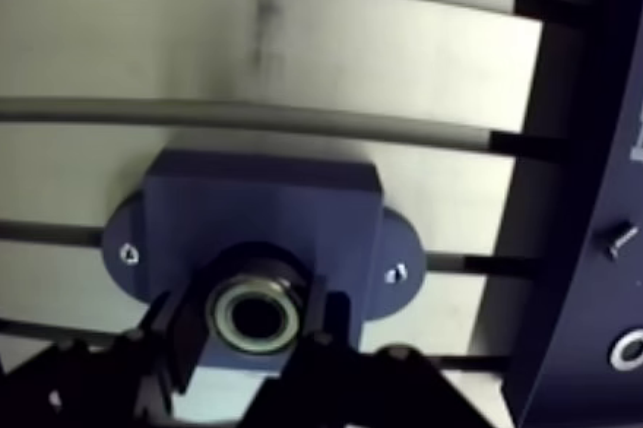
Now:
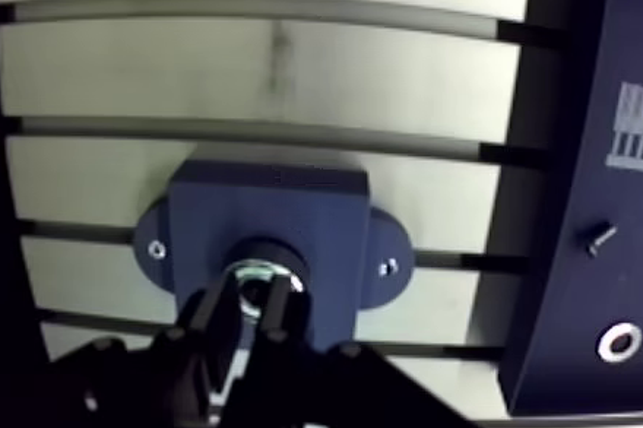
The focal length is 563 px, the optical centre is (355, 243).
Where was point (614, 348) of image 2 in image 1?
[626, 356]
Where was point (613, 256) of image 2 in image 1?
[632, 258]
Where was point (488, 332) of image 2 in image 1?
[493, 341]
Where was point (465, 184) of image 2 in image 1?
[477, 178]
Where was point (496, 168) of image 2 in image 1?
[510, 160]
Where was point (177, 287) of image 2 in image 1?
[145, 297]
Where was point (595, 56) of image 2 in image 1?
[633, 36]
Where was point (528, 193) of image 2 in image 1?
[543, 188]
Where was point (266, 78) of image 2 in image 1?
[250, 52]
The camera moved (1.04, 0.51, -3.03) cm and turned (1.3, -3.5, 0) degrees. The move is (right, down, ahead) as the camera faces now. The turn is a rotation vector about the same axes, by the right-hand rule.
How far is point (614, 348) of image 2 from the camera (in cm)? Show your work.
Match in image 1: (626, 356)
Lens distortion: too large to triangulate
Depth ≈ 25.7 cm
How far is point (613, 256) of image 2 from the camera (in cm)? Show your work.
Match in image 1: (632, 258)
Lens distortion: too large to triangulate
Depth ≈ 23.4 cm
